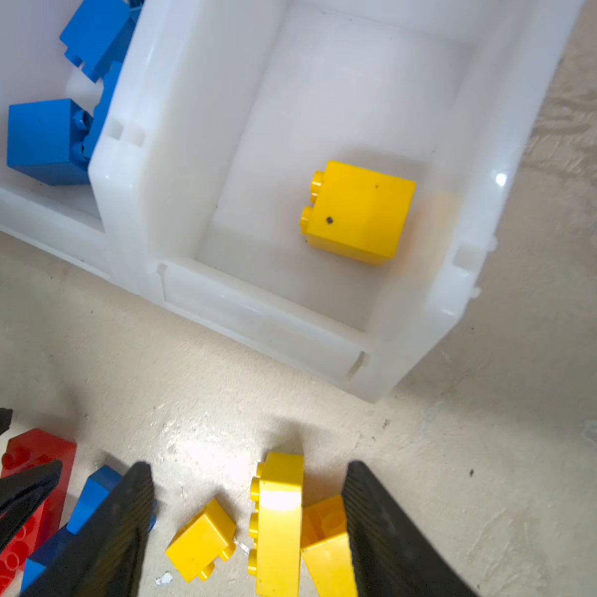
If the blue brick near [50, 127] were shoved sideways into the yellow brick near [202, 542], which side of the blue brick near [50, 127] would take the hit, left or right, as the camera sees it?

right

From the camera's viewpoint, would 'go left of the yellow lego near [351, 225]' be a good hint for finding the yellow brick near [202, 542]?

yes

Looking from the camera, should the label 'the yellow lego near [351, 225] is on the left of the blue brick near [50, 127]' be rejected?

yes

Counting pixel rows from the top of the image, which of the yellow lego near [351, 225] or the blue brick near [50, 127] has the higher row index?

the yellow lego

